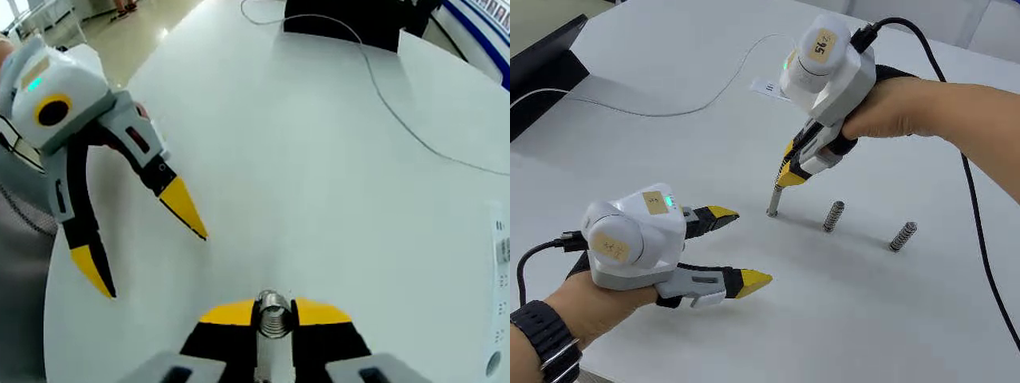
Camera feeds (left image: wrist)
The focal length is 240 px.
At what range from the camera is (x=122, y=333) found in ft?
0.555

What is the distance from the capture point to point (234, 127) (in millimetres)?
255

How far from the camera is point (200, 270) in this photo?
0.196m

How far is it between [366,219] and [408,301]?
0.098 metres

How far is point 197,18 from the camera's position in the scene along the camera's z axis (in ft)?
1.234

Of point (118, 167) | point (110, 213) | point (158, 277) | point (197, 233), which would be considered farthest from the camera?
point (118, 167)

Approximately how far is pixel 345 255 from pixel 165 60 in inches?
14.64

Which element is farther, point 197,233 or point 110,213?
point 110,213

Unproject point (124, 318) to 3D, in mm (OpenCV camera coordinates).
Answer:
(-128, 120, 176)

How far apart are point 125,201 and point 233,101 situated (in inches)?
6.71

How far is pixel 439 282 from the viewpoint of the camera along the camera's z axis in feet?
0.590

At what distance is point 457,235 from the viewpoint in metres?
0.199

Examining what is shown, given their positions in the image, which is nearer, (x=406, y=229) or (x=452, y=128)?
(x=406, y=229)

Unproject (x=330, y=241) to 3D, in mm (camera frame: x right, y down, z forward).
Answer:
(68, 46, 205)

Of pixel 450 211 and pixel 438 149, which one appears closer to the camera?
pixel 450 211

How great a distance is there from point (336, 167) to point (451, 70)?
442 millimetres

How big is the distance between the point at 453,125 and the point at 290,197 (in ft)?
1.000

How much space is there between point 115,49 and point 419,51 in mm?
2294

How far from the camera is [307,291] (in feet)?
0.614

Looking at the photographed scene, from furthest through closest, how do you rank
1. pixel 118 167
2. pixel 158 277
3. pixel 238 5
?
1. pixel 238 5
2. pixel 118 167
3. pixel 158 277

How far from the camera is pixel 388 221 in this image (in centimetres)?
21.0

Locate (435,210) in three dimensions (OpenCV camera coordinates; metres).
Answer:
(0.207, 0.023, 0.212)

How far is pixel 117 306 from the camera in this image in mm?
180
